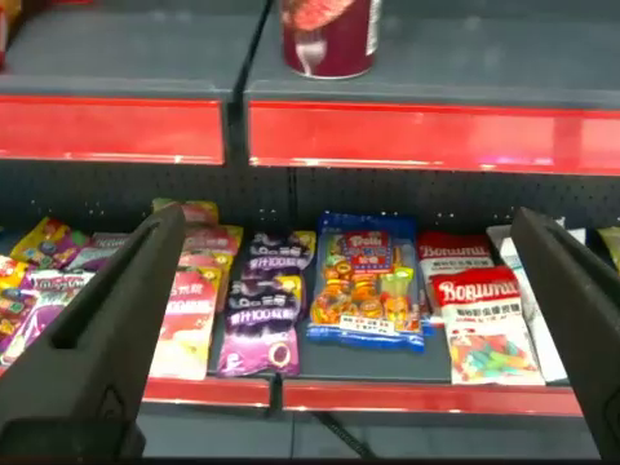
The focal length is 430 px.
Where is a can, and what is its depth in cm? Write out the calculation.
Pixel: (330, 26)
Opposite edges: (283, 39), (377, 39)
Size in pixels = 377 − 283 = 94 px
Physical size ≈ 6.1 cm
Depth = focal length × physical size ÷ size in pixels = 430 × 6.1 ÷ 94 = 27.9 cm
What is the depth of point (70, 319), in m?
0.08
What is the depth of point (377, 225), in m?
0.70
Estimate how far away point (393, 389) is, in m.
0.56
